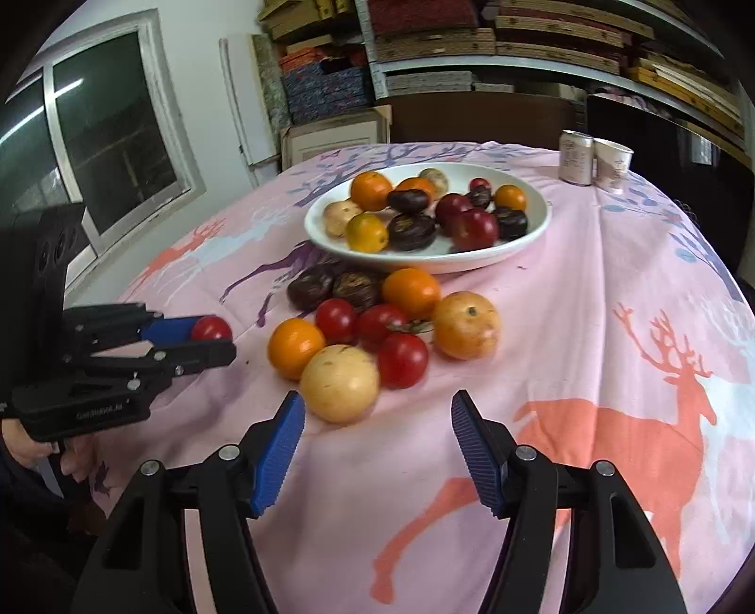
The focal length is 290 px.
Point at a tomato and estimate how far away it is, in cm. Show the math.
Location: (402, 357)
Edges: (403, 333), (403, 388)
Span in pixels = 388 - 333 = 55 px
Real span ~ 3.0 cm
Depth = focal length * real span / span in pixels = 290 * 3.0 / 55 = 15.8 cm
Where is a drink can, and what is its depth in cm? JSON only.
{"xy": [575, 163], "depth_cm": 34.3}
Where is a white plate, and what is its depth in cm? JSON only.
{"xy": [449, 256], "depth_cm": 19.1}
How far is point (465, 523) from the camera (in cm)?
10.0
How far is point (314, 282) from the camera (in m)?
0.22
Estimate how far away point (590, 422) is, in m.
0.12
